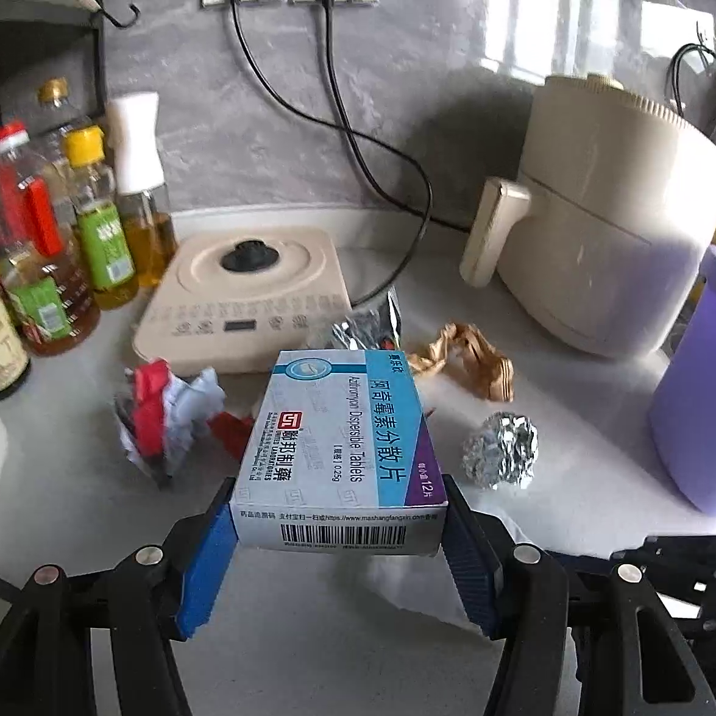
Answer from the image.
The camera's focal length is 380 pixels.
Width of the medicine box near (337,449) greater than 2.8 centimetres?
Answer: yes
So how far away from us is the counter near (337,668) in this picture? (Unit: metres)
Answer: Approximately 0.140 metres.
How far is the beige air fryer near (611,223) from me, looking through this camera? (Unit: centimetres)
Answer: The beige air fryer near (611,223) sits about 21.9 centimetres away.
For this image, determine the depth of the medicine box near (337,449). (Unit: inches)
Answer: The medicine box near (337,449) sits about 4.8 inches away.
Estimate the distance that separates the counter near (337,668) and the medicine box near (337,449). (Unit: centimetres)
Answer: Approximately 11.3 centimetres.
